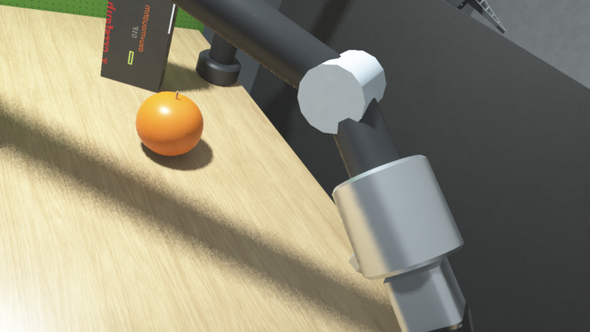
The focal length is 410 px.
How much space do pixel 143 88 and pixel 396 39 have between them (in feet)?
1.381

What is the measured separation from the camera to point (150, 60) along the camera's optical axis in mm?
595

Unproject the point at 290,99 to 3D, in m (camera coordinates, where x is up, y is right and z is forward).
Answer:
(0.152, -0.010, 0.942)

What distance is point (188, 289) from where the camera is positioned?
39.2 cm

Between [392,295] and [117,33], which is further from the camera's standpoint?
[117,33]

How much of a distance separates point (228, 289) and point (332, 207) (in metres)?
0.210

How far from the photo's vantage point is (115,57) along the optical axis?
590 mm

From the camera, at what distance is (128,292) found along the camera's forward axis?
0.368 metres

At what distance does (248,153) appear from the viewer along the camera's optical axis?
1.949ft

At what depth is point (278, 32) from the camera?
0.970ft

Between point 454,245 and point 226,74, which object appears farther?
point 226,74

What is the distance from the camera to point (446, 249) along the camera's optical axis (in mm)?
261

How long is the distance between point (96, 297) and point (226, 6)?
0.869 feet

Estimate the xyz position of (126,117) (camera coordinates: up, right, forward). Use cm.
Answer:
(6.6, -22.8, 55.6)

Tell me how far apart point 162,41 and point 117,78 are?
96mm

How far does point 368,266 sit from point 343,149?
85 millimetres

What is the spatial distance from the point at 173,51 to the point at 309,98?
530mm

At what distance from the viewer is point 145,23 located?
56.2 centimetres

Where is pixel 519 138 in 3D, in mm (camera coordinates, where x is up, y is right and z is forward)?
(37, 303, 553)

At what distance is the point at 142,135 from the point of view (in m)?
0.489

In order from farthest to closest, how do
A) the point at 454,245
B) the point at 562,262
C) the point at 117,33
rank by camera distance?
the point at 117,33
the point at 562,262
the point at 454,245

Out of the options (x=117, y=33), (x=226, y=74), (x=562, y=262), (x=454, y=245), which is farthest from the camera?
(x=226, y=74)

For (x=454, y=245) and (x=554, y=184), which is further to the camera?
(x=554, y=184)
